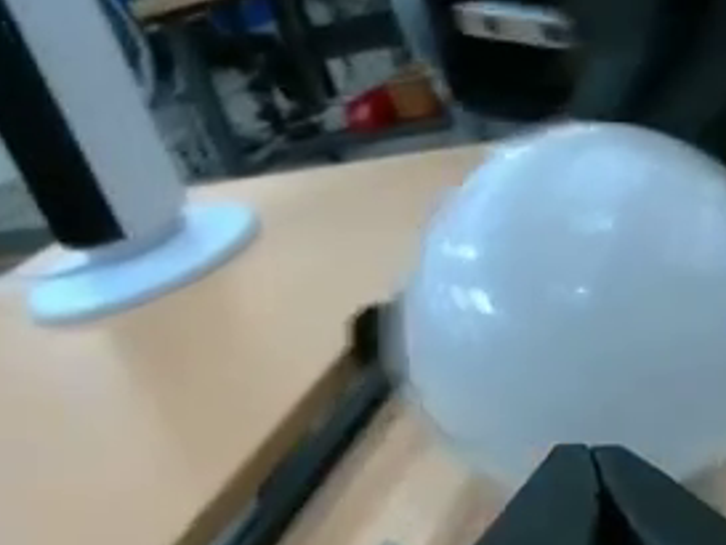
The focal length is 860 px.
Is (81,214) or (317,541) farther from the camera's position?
(81,214)

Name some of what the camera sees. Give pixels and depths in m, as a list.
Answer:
- bulb (602, 312): 0.114 m

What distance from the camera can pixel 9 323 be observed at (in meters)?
1.129

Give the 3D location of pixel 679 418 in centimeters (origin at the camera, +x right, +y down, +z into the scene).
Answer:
(4.3, 2.0, 11.1)

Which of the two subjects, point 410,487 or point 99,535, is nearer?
point 410,487

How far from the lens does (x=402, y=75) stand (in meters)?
2.905

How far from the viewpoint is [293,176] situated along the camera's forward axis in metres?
1.319

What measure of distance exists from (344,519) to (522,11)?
394 millimetres

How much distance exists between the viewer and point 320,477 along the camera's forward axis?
597mm

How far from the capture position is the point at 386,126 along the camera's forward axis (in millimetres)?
2950

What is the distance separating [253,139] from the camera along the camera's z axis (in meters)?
3.325

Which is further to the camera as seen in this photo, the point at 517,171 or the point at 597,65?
the point at 597,65

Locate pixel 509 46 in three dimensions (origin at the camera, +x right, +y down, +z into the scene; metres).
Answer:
(0.043, -0.066, 0.252)

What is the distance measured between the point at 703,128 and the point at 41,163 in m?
0.902

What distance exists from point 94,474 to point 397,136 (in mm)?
2260

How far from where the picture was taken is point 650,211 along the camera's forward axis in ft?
0.387

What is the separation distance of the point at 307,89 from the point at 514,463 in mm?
3180

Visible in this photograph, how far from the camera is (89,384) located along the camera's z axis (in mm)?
875
